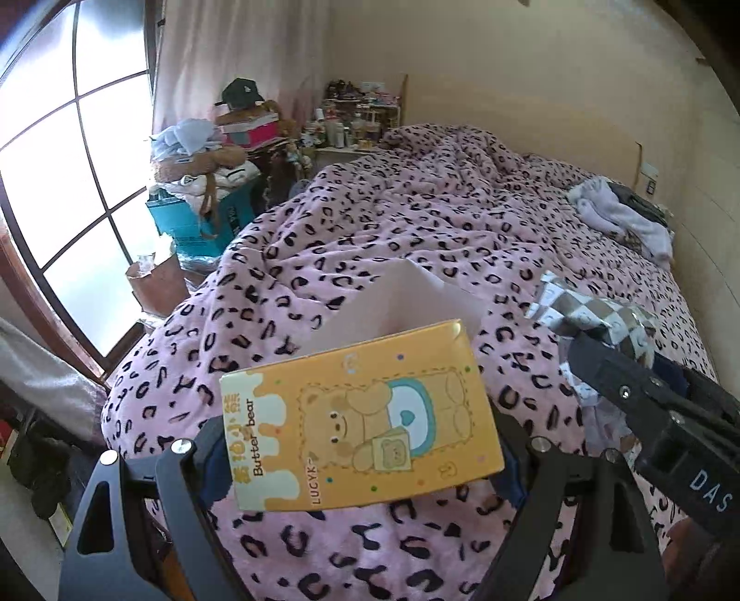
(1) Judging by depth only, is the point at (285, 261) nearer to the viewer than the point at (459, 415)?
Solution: No.
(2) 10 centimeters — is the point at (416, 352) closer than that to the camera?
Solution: Yes.
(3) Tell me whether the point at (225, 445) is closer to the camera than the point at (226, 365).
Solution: Yes.
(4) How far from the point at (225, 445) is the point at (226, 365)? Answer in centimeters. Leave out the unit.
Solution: 33.9
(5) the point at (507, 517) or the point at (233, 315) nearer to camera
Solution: point at (507, 517)
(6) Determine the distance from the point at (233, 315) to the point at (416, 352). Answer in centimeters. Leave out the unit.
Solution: 42.8
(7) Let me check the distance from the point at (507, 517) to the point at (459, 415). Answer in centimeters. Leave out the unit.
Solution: 32.4
